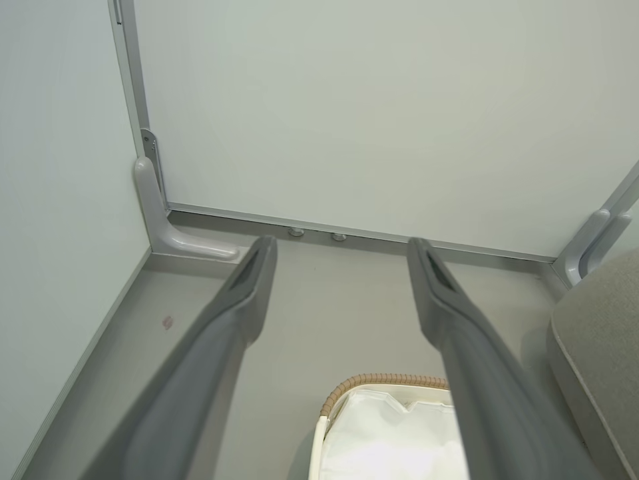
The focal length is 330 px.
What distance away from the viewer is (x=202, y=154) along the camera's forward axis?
0.62 metres

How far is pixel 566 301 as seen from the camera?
1.814 ft

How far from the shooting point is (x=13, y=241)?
0.30 meters

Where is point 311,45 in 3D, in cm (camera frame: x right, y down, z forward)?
(-1.1, -30.6, 49.6)

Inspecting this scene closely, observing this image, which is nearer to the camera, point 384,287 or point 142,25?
point 142,25

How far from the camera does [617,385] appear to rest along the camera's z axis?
0.43 meters

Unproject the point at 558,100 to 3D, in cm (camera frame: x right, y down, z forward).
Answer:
(42.9, -25.0, 54.1)

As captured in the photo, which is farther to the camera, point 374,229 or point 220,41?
point 374,229

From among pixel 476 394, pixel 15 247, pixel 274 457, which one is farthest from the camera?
pixel 274 457

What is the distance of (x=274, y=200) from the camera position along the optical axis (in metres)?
0.69

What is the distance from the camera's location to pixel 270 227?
81.5 cm

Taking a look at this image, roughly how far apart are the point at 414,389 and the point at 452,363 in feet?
1.30

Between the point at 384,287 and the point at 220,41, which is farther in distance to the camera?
the point at 384,287

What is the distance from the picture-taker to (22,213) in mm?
302

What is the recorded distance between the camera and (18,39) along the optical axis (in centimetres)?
25.9

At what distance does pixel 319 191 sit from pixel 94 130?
0.40 metres

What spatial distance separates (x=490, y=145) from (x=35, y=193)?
26.95 inches

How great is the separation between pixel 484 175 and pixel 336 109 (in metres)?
0.33

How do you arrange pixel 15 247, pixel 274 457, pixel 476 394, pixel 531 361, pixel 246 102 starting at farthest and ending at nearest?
pixel 531 361 → pixel 246 102 → pixel 274 457 → pixel 15 247 → pixel 476 394

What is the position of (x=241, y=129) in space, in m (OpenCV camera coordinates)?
(-0.142, -0.203, 0.591)

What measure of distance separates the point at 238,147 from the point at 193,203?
0.17 metres

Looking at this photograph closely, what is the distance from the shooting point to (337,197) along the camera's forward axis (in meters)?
0.69

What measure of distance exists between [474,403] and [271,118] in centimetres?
58.3
